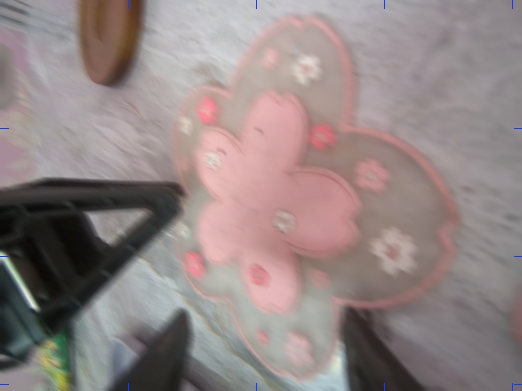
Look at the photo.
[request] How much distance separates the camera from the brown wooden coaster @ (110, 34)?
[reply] about 7.7 in
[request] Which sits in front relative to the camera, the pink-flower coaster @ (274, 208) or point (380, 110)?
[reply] point (380, 110)
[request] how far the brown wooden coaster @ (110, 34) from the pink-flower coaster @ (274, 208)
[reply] about 8.1 in
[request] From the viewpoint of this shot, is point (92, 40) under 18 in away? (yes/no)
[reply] yes
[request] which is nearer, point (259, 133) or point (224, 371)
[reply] point (259, 133)
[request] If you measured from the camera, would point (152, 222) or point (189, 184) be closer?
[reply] point (152, 222)
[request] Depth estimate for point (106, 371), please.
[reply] about 11.2 in
